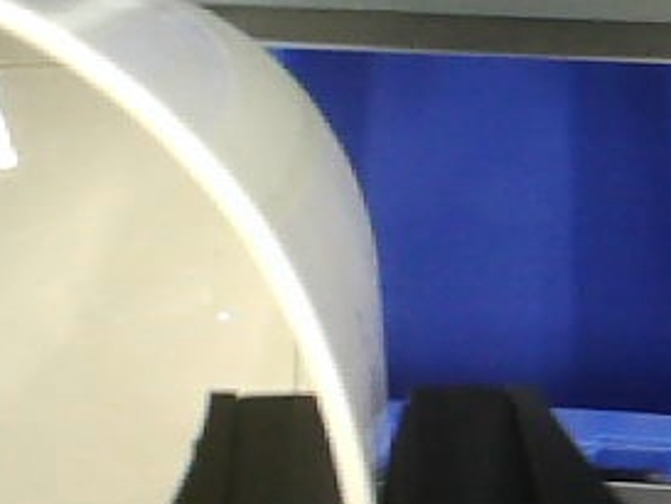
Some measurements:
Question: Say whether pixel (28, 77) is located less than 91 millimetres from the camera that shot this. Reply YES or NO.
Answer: NO.

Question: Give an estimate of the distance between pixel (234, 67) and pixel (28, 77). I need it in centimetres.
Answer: Around 6 centimetres.

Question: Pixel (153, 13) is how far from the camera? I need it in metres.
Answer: Around 0.13 metres.

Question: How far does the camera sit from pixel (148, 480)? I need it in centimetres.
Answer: Around 18 centimetres.

